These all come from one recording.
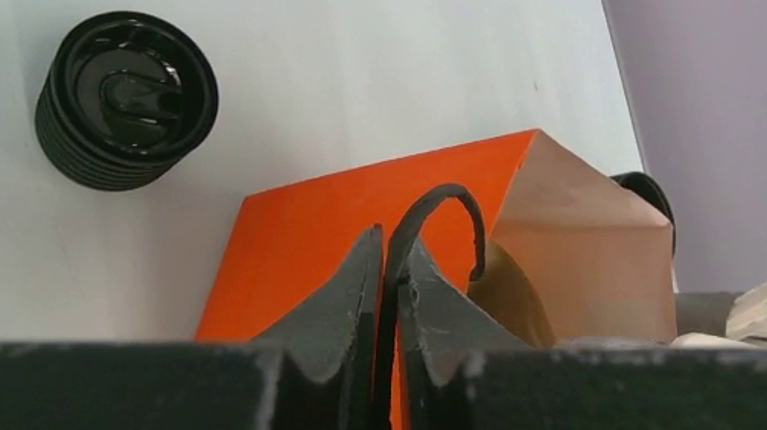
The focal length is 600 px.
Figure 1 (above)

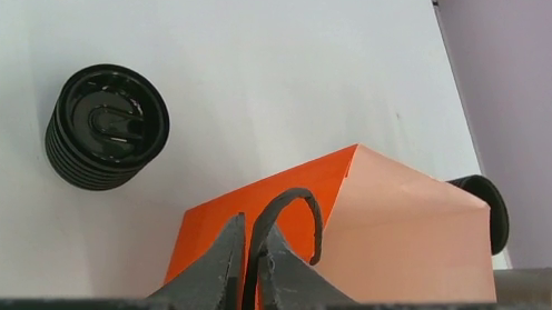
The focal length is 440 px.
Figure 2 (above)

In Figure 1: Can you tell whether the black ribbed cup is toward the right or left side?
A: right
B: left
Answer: B: left
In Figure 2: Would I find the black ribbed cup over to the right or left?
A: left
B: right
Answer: A: left
